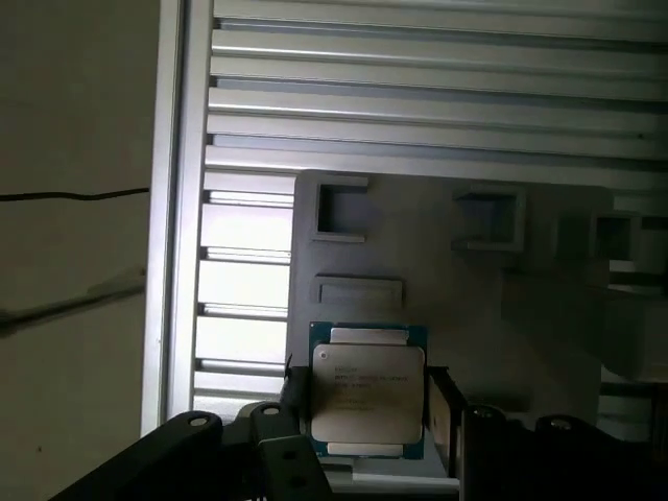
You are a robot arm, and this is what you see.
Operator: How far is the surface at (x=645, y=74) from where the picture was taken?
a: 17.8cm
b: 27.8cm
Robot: b
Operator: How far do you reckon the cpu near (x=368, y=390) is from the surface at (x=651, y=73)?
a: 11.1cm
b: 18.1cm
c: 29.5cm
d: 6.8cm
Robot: c
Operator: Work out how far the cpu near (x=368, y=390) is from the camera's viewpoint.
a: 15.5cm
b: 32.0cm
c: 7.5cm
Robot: a
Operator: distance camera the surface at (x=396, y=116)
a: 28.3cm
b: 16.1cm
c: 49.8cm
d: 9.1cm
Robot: a
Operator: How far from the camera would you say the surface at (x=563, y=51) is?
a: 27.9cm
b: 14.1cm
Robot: a
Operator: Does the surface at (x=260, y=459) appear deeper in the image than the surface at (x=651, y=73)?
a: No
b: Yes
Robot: a
